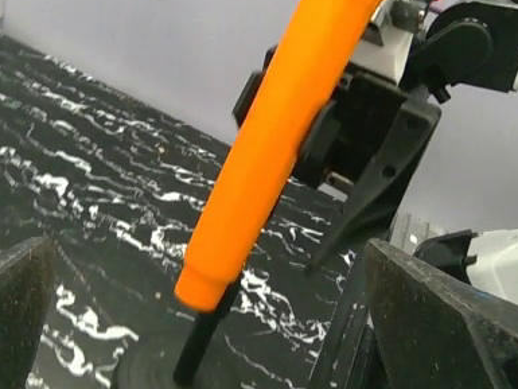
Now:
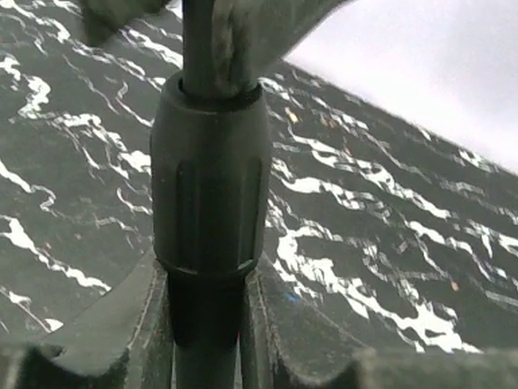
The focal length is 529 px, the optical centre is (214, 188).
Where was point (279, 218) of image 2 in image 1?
[151, 218]
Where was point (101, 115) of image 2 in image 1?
[16, 147]
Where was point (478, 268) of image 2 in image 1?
[285, 247]
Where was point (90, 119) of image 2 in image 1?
[7, 150]
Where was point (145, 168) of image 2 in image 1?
[54, 188]
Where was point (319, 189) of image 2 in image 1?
[179, 198]
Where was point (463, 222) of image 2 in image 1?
[278, 219]
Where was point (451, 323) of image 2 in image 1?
[265, 280]
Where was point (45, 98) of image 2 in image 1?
out of view
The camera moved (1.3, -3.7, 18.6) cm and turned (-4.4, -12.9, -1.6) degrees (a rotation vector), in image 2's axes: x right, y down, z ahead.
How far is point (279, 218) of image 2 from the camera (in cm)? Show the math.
Match in image 1: (151, 218)
Lens distortion: small
With the camera's turn undone = (151, 218) rotated by (4.4, 12.9, 1.6) degrees = (270, 177)
Disparity in y = 177 - 218 = -41 px
Pixels from centre = 177 - 188 = -11 px
Depth = (focal length * move down - pixels from centre * move ahead) / disparity = (529 * (-3.7) - (-11) * 18.6) / (-41) = (-1957.3 - (-204.6)) / (-41) = -1752.7 / (-41) = 42.7 cm
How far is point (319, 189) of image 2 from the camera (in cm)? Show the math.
Match in image 1: (179, 198)
Lens distortion: small
With the camera's turn undone = (179, 198) rotated by (4.4, 12.9, 1.6) degrees = (299, 158)
Disparity in y = 158 - 189 = -31 px
Pixels from centre = 158 - 188 = -30 px
Depth = (focal length * move down - pixels from centre * move ahead) / disparity = (529 * (-3.7) - (-30) * 18.6) / (-31) = (-1957.3 - (-558)) / (-31) = -1399.3 / (-31) = 45.1 cm
